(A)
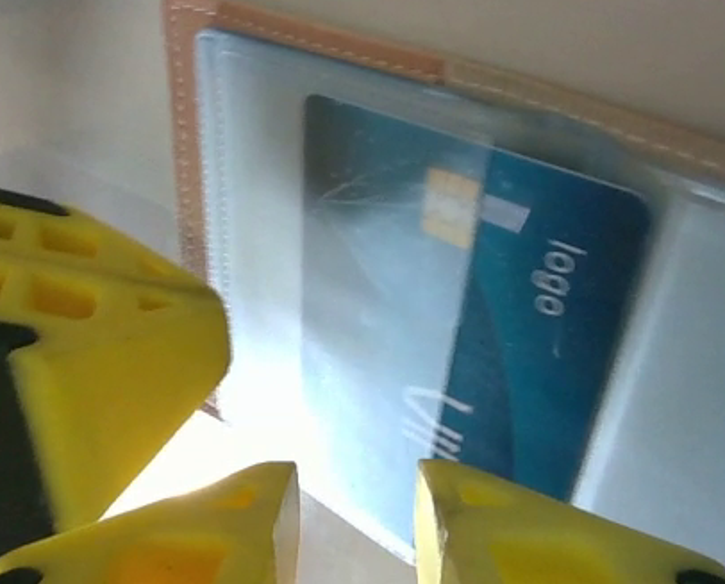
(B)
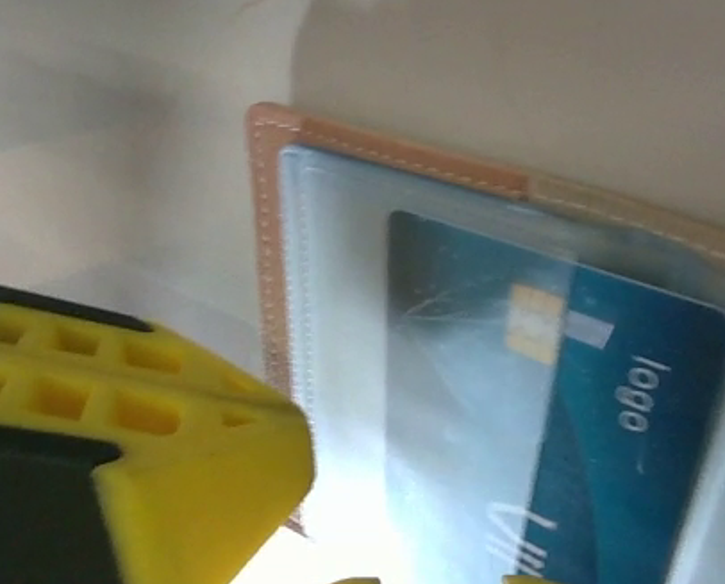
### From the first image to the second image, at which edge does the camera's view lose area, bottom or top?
bottom

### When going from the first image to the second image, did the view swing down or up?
up

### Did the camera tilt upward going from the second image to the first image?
no

